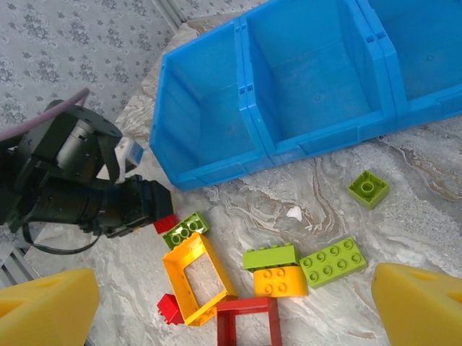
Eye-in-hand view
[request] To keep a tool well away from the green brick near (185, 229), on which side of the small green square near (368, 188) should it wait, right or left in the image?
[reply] right
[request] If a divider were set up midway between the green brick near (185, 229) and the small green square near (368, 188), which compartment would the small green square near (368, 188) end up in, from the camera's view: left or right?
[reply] right
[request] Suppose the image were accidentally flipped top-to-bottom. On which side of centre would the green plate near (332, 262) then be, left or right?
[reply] right
